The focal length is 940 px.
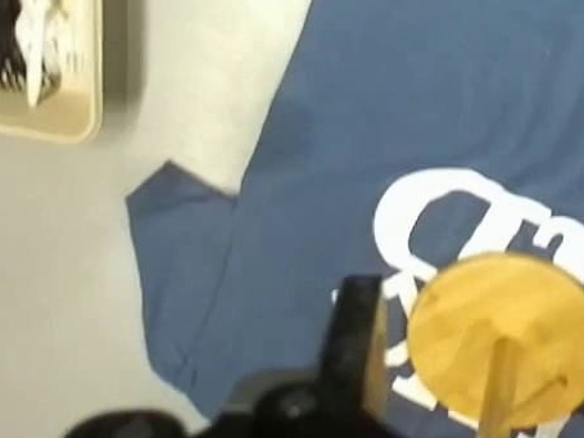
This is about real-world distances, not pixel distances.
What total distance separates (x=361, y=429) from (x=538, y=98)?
1.961 feet

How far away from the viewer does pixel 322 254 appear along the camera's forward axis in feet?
2.561

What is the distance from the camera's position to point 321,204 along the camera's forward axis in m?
0.762

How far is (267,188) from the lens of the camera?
2.527 ft

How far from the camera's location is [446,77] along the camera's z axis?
0.686m

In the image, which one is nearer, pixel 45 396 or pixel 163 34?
pixel 163 34

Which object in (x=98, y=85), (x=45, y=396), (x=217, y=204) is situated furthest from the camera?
(x=45, y=396)

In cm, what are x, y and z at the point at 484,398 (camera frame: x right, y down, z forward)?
(15.0, 14.1, 72.6)

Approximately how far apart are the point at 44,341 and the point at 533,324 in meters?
0.448

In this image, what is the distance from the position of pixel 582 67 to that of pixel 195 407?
467 mm

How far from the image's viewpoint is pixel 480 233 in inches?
28.69

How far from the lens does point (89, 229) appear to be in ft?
2.760

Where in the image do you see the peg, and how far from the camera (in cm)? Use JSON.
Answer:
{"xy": [499, 393], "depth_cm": 68.3}

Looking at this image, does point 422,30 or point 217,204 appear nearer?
point 422,30

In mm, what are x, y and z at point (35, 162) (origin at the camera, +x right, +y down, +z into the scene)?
(-208, -48, 828)

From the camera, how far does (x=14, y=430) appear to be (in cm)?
96.7

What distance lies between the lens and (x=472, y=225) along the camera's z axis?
728 millimetres

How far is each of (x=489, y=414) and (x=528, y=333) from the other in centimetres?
9.4
